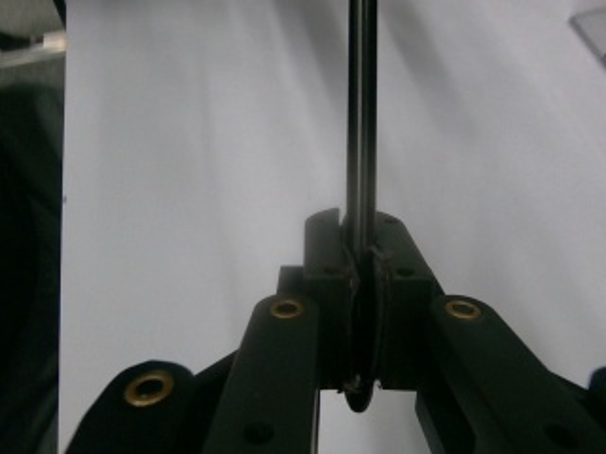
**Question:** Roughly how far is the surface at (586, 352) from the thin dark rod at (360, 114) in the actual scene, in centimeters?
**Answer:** 15.1 centimeters

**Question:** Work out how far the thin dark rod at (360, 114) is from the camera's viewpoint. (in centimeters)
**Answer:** 8.8 centimeters

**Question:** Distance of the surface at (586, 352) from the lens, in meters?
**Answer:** 0.167 meters

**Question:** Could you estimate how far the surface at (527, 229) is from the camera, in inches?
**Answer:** 7.6 inches

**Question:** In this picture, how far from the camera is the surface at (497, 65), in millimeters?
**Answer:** 243 millimeters

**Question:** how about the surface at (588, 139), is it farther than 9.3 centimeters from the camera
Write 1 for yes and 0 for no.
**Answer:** 1

